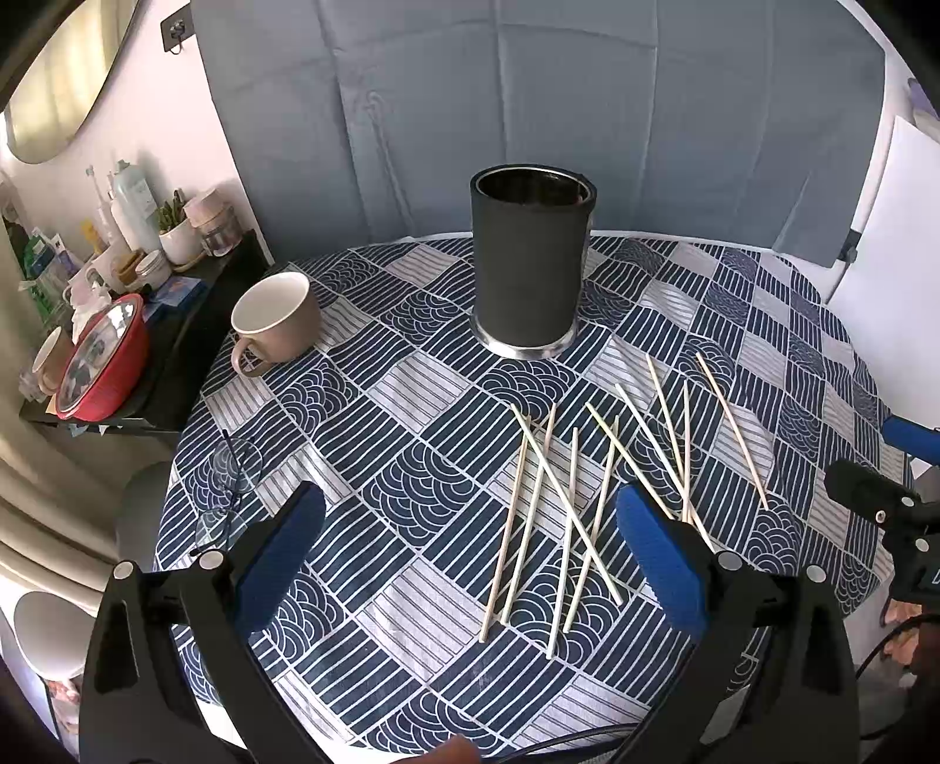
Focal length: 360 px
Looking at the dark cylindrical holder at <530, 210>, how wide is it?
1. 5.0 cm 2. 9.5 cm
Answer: 2
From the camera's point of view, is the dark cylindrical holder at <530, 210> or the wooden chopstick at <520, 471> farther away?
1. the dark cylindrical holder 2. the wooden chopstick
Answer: 2
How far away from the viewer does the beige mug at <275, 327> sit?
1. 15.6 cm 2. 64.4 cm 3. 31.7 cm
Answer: 3
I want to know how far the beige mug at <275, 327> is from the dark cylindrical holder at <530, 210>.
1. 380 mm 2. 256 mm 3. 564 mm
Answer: 2
